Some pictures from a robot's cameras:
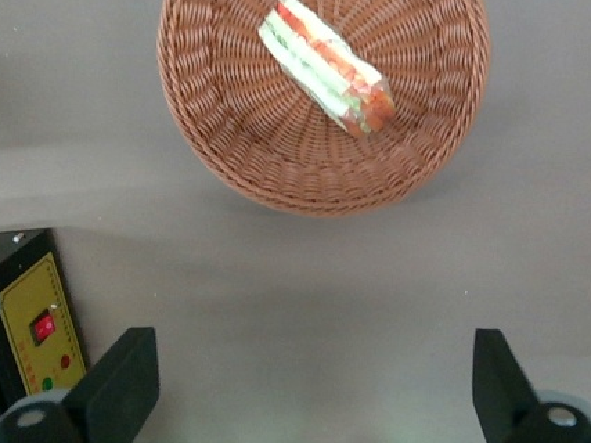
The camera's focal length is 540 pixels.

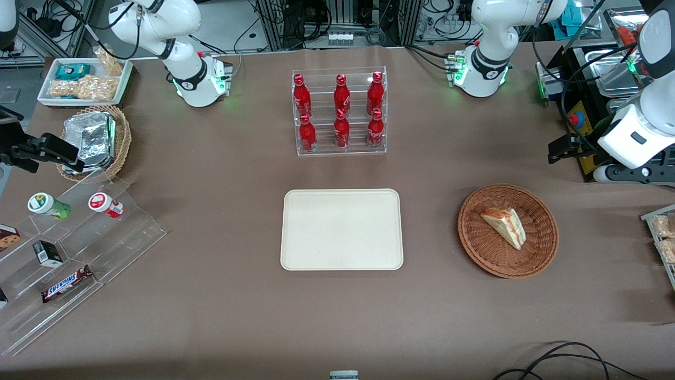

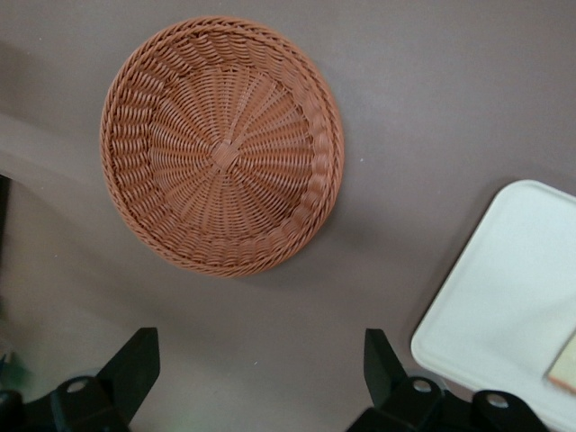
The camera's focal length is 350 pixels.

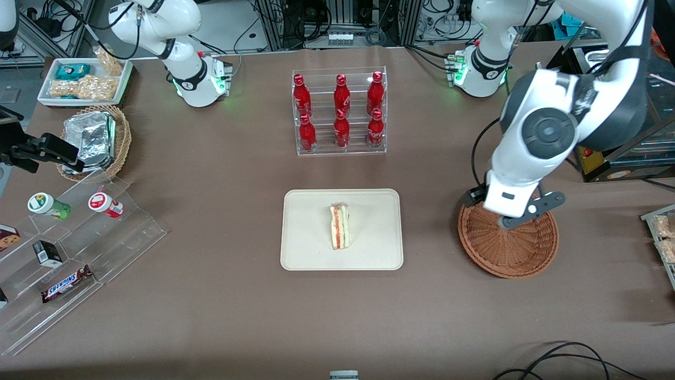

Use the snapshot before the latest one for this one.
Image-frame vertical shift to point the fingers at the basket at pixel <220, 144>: Up.
